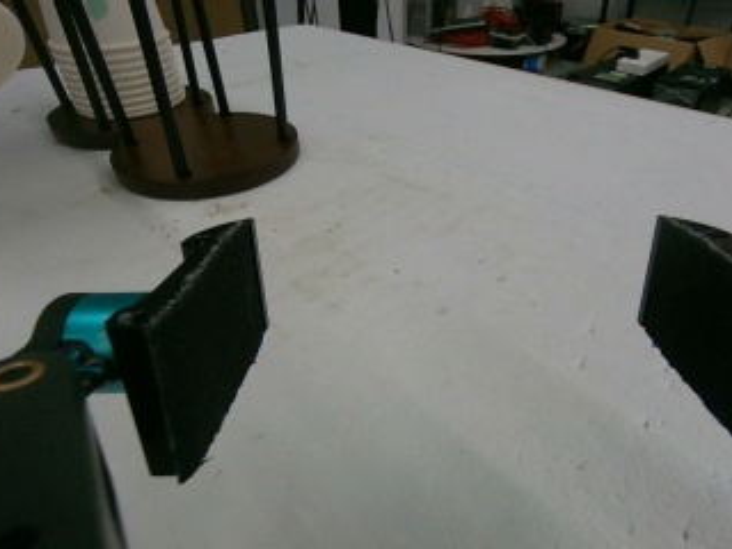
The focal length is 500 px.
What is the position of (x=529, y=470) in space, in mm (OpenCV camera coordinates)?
(46, 55, 136)

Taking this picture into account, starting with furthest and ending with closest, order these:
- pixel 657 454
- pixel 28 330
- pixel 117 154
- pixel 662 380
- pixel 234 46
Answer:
1. pixel 234 46
2. pixel 117 154
3. pixel 28 330
4. pixel 662 380
5. pixel 657 454

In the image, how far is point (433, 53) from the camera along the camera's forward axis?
512 millimetres

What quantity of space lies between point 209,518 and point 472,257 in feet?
0.466

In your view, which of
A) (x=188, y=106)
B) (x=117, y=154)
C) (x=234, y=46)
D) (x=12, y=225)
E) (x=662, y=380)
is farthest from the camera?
(x=234, y=46)

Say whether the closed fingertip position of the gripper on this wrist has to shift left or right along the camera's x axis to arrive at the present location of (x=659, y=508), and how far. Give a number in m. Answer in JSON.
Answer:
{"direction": "right", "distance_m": 0.058}

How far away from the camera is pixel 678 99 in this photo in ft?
4.387

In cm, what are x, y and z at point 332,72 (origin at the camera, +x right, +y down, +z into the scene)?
(-3.0, -18.9, 46.8)

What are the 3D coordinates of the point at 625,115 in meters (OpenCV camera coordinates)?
(0.195, -0.119, 0.354)

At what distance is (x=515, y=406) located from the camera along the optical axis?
15.4cm

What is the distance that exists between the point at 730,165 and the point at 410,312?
23.7 cm

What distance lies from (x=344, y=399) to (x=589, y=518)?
0.256 feet

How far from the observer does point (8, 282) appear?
22.3 cm

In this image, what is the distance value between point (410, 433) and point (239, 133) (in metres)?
0.236

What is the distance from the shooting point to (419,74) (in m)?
0.452

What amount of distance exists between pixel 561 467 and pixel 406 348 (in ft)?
0.211

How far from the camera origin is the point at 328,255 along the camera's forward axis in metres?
0.226

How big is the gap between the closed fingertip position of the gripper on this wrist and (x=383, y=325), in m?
0.079

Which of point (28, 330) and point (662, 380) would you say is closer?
point (662, 380)

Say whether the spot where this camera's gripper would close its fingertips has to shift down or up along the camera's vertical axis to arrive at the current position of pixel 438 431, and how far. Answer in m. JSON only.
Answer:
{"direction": "down", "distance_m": 0.041}

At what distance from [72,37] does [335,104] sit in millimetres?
171

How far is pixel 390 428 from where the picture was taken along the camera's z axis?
0.494 ft

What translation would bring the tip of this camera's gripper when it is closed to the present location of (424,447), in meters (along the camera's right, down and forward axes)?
(-0.002, 0.044, 0.034)

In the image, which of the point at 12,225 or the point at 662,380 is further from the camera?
the point at 12,225

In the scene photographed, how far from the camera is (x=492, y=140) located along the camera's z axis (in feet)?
1.063

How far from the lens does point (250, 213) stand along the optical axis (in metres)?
0.260

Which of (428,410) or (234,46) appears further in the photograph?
(234,46)
